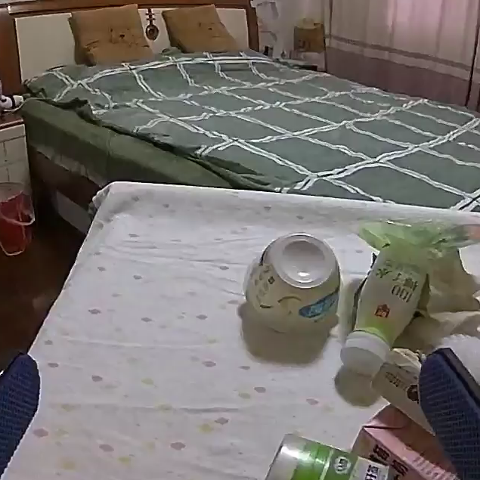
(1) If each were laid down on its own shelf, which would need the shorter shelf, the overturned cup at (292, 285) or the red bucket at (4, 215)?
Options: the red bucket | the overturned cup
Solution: the overturned cup
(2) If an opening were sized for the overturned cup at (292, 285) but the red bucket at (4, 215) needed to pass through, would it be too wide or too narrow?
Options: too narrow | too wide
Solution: too narrow
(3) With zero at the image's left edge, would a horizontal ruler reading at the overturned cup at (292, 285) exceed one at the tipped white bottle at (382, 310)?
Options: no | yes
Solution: no
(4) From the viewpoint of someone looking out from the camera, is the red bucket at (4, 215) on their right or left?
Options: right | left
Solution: left
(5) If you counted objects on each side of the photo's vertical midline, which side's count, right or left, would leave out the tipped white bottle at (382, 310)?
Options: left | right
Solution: left
